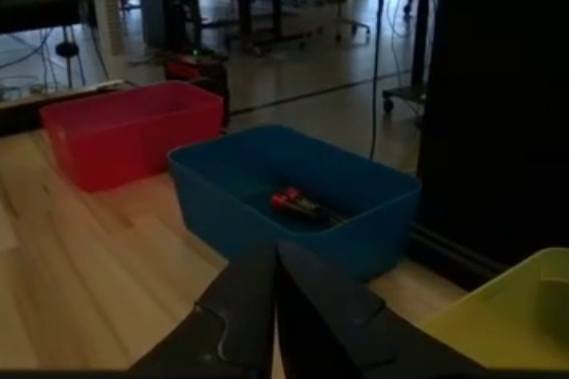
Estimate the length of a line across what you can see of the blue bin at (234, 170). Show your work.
Real size ≈ 19.1 cm
Edges: (174, 177), (411, 220)
Size in pixels = √((411 - 174)² + (220 - 177)²) = 241 px
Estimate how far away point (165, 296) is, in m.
0.38
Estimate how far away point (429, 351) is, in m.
0.06
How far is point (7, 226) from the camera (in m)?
0.48
